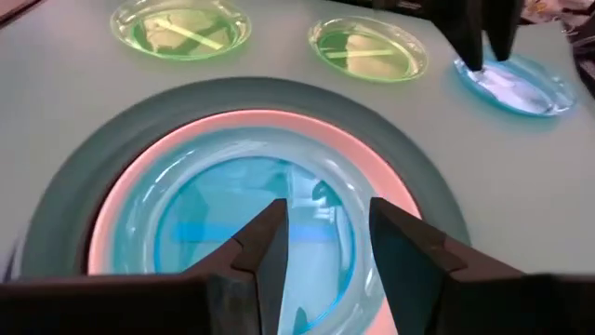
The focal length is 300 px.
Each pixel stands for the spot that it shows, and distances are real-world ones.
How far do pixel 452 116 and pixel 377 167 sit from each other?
0.162m

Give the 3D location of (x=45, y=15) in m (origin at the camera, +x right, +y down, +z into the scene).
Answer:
(-0.289, -0.176, 0.342)

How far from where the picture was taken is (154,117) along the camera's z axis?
8.68 inches

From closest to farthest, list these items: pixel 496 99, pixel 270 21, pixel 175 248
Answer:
pixel 175 248, pixel 496 99, pixel 270 21

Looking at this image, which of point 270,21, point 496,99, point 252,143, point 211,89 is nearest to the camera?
point 252,143

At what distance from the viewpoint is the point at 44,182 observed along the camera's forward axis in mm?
208

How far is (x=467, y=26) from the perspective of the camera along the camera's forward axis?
9.87 inches

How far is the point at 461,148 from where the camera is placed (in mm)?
294

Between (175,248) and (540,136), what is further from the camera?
(540,136)

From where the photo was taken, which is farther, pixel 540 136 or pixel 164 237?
pixel 540 136

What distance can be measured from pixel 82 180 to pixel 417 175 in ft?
0.752

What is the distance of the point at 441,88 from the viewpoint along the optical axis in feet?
1.180

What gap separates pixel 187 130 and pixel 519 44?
521 mm

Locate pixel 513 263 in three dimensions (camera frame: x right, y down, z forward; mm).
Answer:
(158, 69, 218)

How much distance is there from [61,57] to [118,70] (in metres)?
0.060

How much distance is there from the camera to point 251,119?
0.219 m

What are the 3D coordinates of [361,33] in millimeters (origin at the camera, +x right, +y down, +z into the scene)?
(89, -189, 418)

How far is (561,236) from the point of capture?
9.44 inches

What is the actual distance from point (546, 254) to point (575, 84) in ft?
1.060

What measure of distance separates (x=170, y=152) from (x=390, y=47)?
0.332 meters

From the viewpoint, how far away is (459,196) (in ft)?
0.830

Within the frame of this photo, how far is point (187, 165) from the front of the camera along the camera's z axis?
196 millimetres
